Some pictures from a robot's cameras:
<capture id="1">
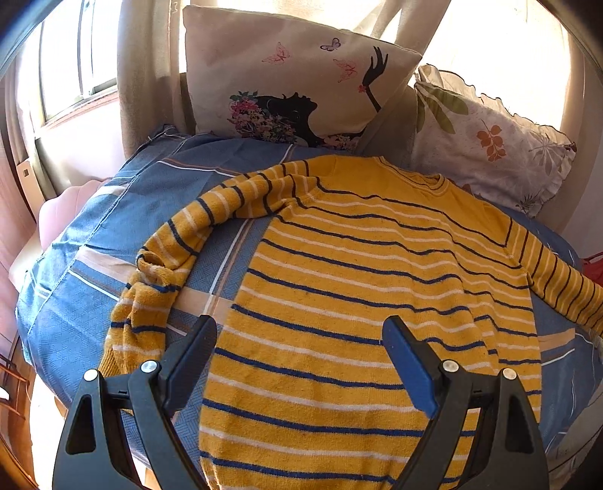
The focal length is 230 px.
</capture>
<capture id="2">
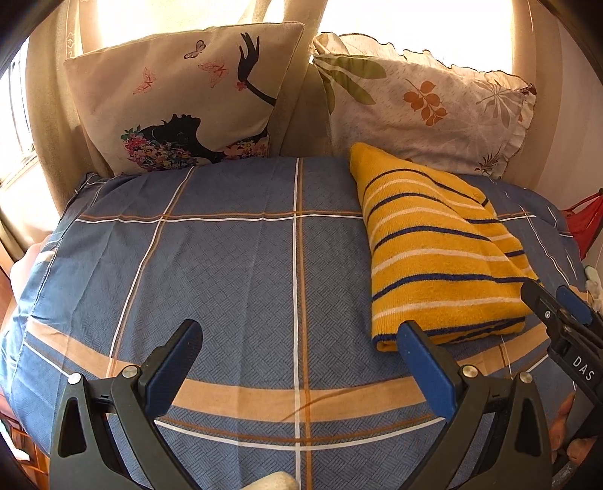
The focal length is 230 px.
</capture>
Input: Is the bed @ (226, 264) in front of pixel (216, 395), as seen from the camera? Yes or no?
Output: No
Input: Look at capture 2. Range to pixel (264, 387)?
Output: 15 cm
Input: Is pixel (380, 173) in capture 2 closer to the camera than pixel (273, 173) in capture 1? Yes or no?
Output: Yes
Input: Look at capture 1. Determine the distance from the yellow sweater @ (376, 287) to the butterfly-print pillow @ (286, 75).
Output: 31 cm
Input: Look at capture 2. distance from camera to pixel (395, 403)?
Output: 14 cm
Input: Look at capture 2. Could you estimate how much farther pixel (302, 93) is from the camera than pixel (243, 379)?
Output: 19 cm
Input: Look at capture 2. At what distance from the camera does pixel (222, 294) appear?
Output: 20 cm
